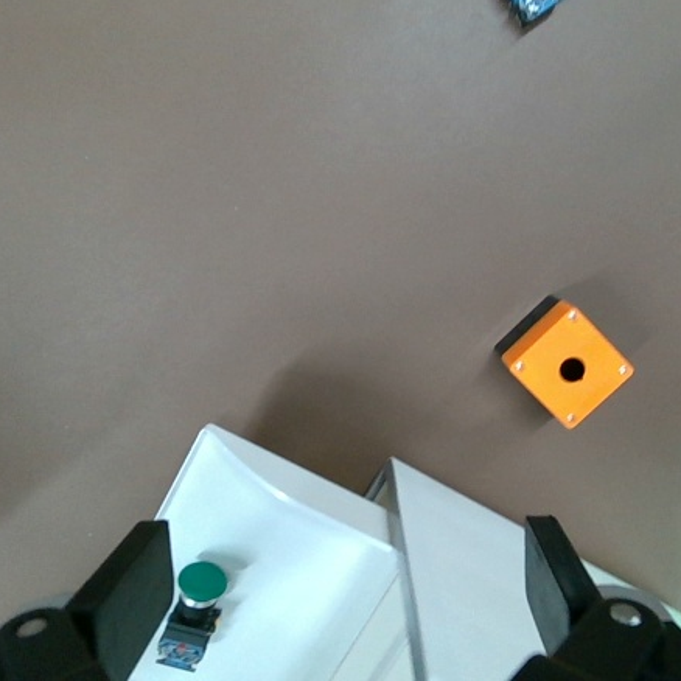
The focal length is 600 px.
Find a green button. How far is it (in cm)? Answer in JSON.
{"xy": [202, 580], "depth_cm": 47.2}
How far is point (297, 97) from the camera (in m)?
0.49
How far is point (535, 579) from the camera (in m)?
0.14
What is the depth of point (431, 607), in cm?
35.4
